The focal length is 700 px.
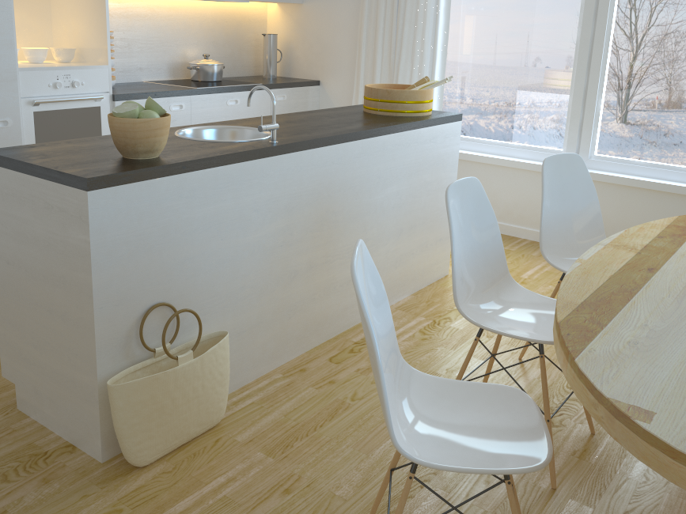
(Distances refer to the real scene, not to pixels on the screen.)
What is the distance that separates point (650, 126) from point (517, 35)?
106cm

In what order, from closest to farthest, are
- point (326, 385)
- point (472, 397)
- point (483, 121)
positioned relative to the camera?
1. point (472, 397)
2. point (326, 385)
3. point (483, 121)

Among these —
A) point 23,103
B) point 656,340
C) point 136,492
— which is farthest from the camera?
point 23,103

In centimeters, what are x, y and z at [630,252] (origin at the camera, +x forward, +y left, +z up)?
(230, -93, 2)

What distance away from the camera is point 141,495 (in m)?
2.17

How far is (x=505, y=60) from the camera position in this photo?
479 centimetres

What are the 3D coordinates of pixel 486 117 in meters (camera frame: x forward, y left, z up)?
(4.98, -1.02, 1.00)

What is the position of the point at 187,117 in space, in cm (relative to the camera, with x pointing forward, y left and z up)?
(459, 104, 93)

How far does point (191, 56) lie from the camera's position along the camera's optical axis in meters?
5.25

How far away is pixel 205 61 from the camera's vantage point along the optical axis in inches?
200

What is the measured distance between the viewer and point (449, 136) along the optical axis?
3.79m

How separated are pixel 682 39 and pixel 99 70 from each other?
11.3ft

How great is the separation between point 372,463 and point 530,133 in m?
3.12

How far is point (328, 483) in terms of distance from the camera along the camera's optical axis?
227cm

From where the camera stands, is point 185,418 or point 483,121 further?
point 483,121

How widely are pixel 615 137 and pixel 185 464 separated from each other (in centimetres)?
345

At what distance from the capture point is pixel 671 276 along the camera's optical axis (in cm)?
210

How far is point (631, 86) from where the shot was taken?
436 cm

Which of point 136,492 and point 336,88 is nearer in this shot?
point 136,492

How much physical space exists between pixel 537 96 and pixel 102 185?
3.47m

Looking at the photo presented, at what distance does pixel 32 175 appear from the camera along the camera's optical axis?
2177mm

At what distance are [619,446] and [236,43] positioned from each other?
4293mm

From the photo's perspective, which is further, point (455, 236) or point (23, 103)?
point (23, 103)
